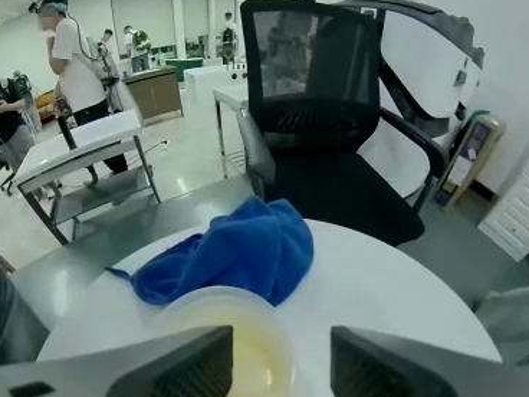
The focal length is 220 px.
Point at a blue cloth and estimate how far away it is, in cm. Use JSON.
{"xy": [235, 258], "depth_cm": 19.9}
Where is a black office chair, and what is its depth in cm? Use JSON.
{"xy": [338, 128], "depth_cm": 73.1}
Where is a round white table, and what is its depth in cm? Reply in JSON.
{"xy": [403, 286], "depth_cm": 21.7}
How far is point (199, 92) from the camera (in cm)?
284.6
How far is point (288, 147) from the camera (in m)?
0.741
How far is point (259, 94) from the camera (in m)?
0.579
